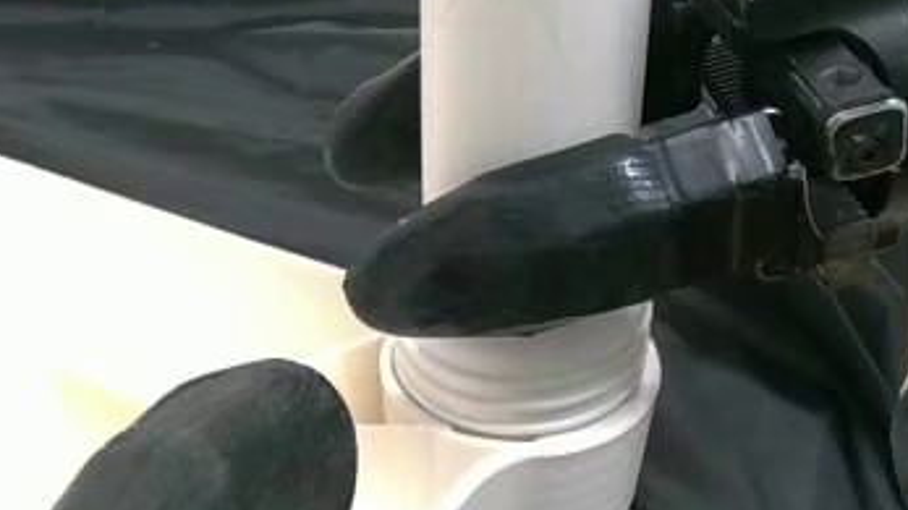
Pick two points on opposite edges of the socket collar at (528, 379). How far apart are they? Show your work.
Real size ≈ 4.9 cm
Edge pixels: (390, 397), (647, 365)
Size in the image = √((647 − 390)² + (397 − 365)²) = 259 px
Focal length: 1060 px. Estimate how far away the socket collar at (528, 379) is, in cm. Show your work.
Depth = focal length × real size ÷ size in the image = 1060 × 4.9 ÷ 259 = 20.1 cm
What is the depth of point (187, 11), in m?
0.431
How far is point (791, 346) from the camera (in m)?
0.266
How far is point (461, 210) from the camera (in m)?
0.164
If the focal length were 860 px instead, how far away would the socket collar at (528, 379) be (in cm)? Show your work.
Depth = focal length × real size ÷ size in the image = 860 × 4.9 ÷ 259 = 16.3 cm
